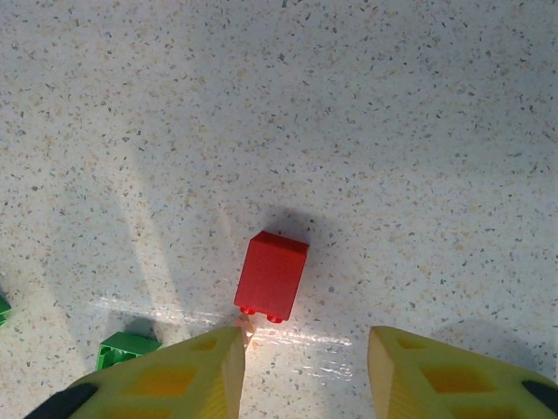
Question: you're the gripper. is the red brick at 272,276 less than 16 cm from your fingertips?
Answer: Yep

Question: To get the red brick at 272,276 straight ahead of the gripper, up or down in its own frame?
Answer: Down

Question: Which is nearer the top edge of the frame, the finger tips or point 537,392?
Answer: The finger tips

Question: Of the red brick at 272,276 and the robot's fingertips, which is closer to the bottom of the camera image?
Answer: The robot's fingertips

